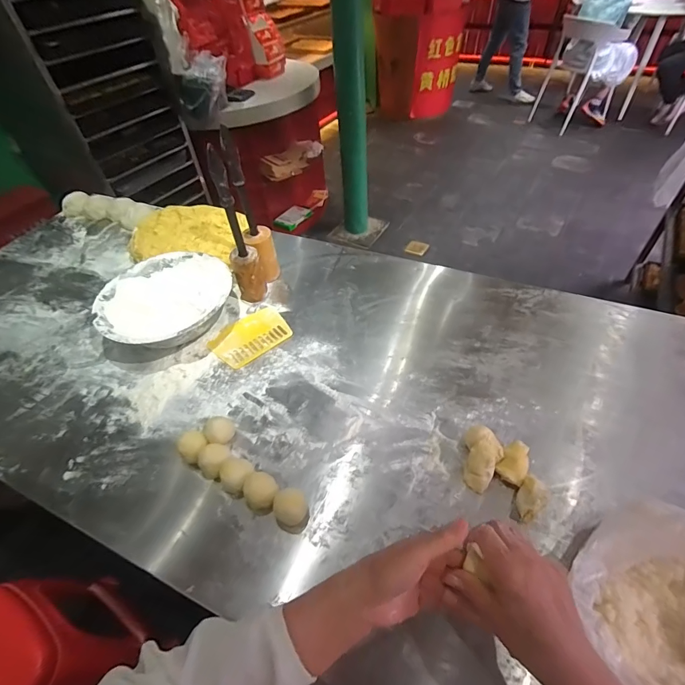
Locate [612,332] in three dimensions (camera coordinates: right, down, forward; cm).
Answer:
(54.6, -2.0, 76.5)

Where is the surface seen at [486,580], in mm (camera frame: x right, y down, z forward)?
(140, 231, 367)

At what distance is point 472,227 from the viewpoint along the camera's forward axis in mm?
2384

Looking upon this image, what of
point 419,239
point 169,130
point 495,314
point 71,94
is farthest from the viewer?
point 419,239

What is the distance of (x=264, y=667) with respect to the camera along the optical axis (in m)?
0.325

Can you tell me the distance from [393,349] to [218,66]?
1613mm

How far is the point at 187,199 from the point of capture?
188.8cm

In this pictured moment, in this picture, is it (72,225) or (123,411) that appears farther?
(72,225)

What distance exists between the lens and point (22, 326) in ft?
2.868

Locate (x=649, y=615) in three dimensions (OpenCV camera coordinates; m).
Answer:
(0.341, 0.303, 0.420)

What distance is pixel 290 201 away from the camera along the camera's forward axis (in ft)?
7.672

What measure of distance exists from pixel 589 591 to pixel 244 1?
2716 mm

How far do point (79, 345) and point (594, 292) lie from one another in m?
2.160

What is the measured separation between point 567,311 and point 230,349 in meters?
0.713

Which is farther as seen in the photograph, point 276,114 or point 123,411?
point 276,114

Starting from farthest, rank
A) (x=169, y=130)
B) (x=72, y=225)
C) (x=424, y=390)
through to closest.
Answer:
(x=169, y=130), (x=72, y=225), (x=424, y=390)

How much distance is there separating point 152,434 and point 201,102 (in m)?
1.585

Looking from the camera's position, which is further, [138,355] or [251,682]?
[138,355]

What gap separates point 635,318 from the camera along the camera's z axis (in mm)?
778

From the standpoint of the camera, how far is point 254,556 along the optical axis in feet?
1.751

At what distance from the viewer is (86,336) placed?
0.845 m

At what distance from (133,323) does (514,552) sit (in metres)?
0.796

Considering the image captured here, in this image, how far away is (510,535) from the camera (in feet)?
1.282
